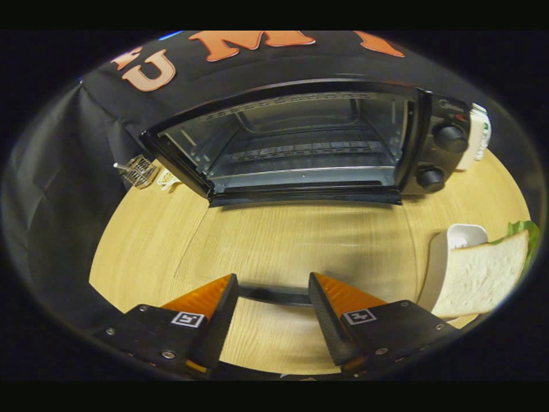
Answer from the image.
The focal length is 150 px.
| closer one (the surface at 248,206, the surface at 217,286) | surface at 217,286 |
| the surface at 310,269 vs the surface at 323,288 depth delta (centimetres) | 7 |
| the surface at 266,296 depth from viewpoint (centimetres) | 17 |
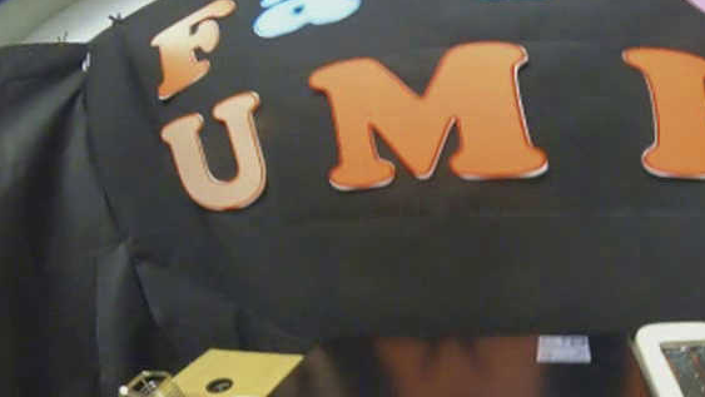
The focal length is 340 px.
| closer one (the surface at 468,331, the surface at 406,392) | surface at 406,392 |
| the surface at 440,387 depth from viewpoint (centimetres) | 30 |
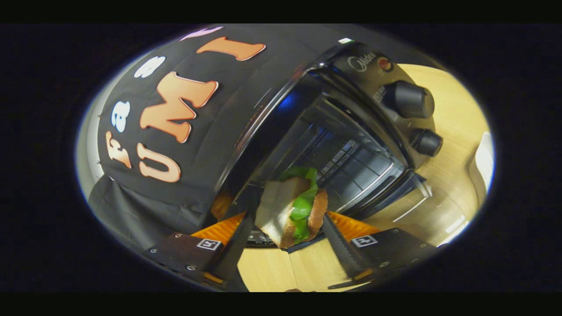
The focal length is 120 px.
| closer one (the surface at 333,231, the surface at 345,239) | surface at 345,239 |
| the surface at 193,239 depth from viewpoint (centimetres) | 6 |
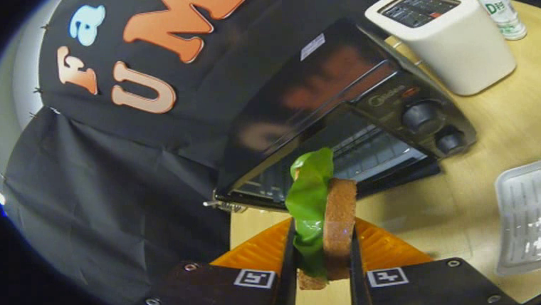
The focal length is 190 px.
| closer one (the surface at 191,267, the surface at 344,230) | surface at 191,267 |
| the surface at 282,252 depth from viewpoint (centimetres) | 10 |
